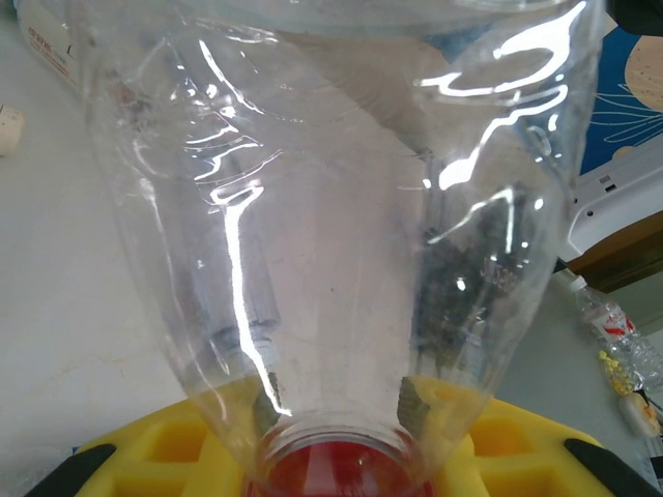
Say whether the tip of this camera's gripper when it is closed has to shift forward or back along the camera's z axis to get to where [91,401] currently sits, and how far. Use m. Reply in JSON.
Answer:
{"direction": "forward", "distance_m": 0.133}

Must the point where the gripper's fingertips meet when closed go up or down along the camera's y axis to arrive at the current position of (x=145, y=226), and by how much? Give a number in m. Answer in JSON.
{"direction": "up", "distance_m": 0.050}

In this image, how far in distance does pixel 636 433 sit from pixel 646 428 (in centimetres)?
1.5

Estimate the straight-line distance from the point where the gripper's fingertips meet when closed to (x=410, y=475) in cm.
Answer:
3.7

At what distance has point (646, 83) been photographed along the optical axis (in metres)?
0.51

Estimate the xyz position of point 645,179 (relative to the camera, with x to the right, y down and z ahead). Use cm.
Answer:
(27.5, -6.0, 35.3)

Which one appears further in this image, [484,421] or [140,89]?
[140,89]

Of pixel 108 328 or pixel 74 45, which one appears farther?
pixel 74 45

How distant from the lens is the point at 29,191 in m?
0.27

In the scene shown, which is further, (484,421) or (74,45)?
(74,45)

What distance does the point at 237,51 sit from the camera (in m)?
0.28

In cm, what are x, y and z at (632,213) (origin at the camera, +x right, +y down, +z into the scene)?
(27.0, -3.1, 36.2)

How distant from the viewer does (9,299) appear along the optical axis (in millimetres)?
227

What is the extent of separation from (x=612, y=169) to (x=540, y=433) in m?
0.41

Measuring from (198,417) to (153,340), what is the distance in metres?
0.22

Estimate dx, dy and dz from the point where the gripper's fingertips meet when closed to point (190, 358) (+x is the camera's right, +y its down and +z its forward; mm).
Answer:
(-93, 37, 169)

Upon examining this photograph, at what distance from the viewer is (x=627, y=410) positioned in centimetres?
54.7

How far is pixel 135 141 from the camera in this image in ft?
0.96

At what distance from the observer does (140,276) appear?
280 mm

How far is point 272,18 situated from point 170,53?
0.244 feet

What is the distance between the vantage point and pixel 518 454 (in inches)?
2.38

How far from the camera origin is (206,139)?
283 millimetres

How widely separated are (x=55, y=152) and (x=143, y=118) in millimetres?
69

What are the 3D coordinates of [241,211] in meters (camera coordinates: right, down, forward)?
(-0.060, -0.024, 0.271)

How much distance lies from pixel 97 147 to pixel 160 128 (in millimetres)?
64

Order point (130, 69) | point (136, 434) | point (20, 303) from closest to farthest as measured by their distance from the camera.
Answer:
point (136, 434) < point (20, 303) < point (130, 69)

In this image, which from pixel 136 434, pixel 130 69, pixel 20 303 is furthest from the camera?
pixel 130 69
